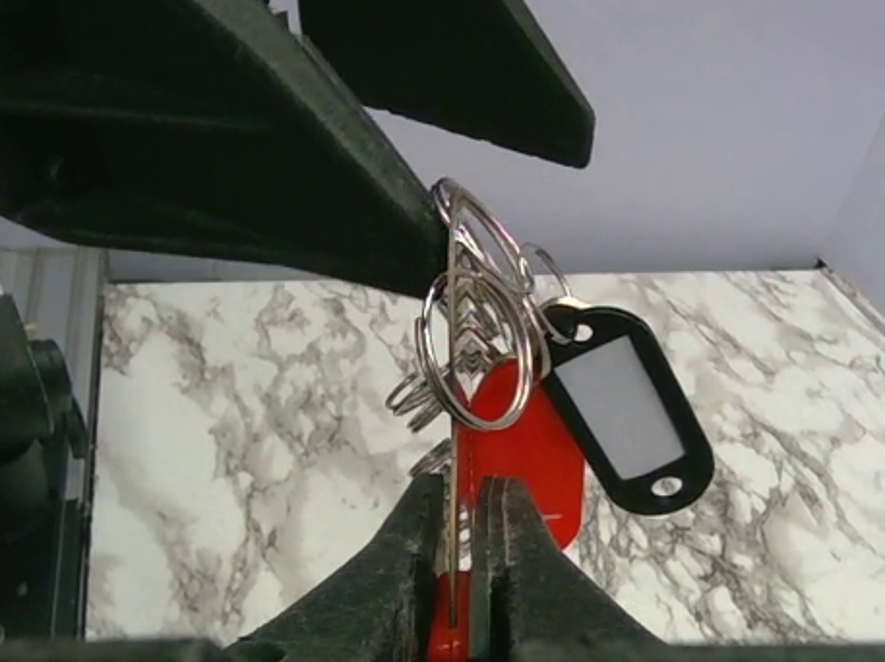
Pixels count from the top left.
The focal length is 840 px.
Physically, the tag at [618, 397] is about 4.3 centimeters in length.
To fit around the tag at [618, 397], the fingers should spread 2.1 centimeters.
